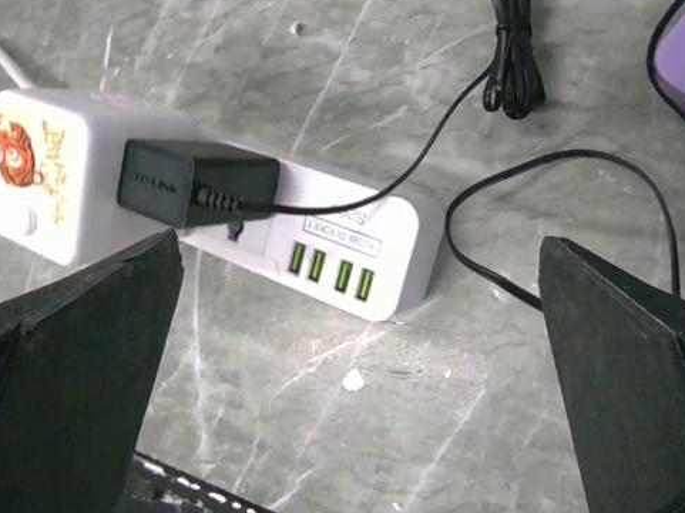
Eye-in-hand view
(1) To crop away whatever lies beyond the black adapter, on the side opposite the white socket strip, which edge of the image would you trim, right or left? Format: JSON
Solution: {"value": "left"}
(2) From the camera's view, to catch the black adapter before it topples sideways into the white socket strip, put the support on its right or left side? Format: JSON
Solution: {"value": "right"}
